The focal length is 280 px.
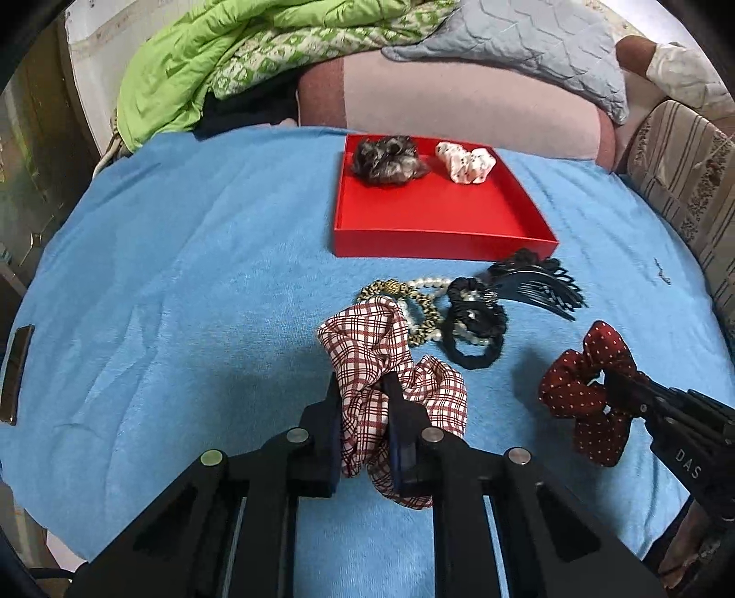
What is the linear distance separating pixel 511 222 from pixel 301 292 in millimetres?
265

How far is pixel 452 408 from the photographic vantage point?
117 millimetres

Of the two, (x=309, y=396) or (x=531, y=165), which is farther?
(x=531, y=165)

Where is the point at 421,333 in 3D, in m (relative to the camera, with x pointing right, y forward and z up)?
(0.042, 0.211, -0.020)

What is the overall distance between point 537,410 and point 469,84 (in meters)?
0.57

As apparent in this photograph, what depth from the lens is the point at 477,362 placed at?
0.674ft

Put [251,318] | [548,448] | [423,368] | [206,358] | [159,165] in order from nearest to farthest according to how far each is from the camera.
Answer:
[423,368] → [548,448] → [206,358] → [251,318] → [159,165]

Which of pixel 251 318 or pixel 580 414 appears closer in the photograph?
pixel 580 414

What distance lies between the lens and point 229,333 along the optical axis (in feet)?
0.71

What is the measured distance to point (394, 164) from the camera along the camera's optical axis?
32.4 cm

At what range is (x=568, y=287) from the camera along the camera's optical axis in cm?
21.3

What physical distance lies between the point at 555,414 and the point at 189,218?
0.43 meters

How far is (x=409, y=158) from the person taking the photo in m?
0.33

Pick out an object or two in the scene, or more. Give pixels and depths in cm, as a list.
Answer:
- brown-grey scrunchie [388, 159]: 32.7 cm
- blue towel cover [184, 276]: 24.9 cm
- shallow red tray [441, 242]: 25.3 cm
- red-and-white checked fabric scrunchie [391, 364]: 11.7 cm

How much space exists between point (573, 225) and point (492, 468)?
40.8 centimetres

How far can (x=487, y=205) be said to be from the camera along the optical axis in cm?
32.9

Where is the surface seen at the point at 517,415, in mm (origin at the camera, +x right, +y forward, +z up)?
(115, 181, -81)

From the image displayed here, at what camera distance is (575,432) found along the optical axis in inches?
5.70
